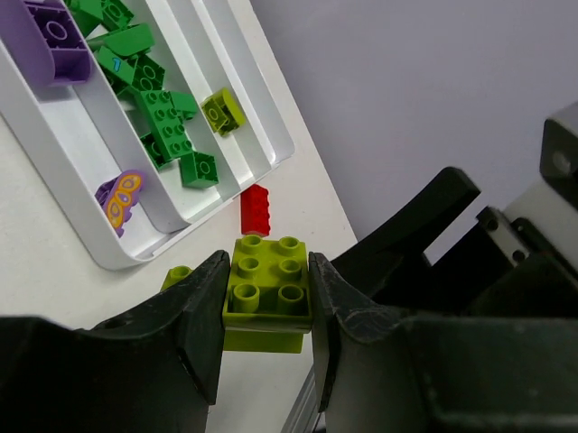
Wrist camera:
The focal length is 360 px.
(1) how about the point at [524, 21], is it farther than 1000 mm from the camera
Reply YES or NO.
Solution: NO.
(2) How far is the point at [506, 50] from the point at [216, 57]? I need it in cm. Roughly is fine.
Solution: 45
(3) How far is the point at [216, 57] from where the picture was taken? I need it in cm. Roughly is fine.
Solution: 43
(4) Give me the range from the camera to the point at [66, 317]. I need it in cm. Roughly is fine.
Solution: 25
